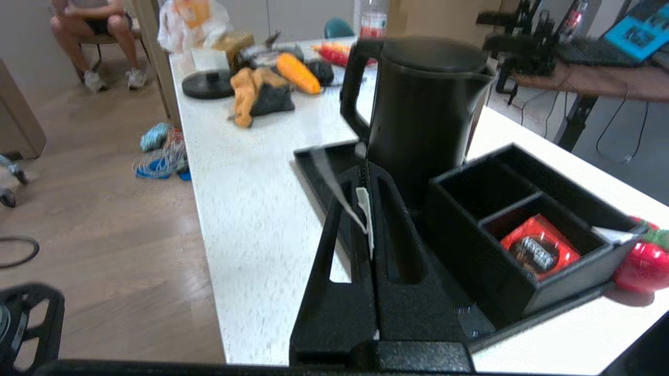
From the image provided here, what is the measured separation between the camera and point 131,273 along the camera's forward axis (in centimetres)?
151.1

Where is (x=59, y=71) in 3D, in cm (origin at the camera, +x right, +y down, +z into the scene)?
(-260.1, -113.4, 312.9)

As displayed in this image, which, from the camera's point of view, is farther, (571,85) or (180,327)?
(180,327)

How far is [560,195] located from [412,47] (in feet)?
0.814

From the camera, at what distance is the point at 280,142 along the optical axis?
25.66 inches

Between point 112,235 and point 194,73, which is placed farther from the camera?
point 112,235

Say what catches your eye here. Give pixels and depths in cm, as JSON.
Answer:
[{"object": "red packet", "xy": [539, 248], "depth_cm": 33.6}]

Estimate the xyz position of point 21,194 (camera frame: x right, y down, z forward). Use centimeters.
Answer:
(-189.2, 1.4, 200.5)

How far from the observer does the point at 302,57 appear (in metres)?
1.035

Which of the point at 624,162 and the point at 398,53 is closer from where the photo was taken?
the point at 398,53

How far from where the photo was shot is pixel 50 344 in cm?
39.2

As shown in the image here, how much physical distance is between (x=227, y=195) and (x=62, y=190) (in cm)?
210.1

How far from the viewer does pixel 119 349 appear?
4.084 feet

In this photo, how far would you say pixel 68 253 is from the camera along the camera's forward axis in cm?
162.2

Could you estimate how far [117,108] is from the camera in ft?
9.460

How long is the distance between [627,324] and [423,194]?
247 millimetres

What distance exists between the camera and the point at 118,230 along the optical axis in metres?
1.729

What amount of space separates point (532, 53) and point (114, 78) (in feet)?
12.616
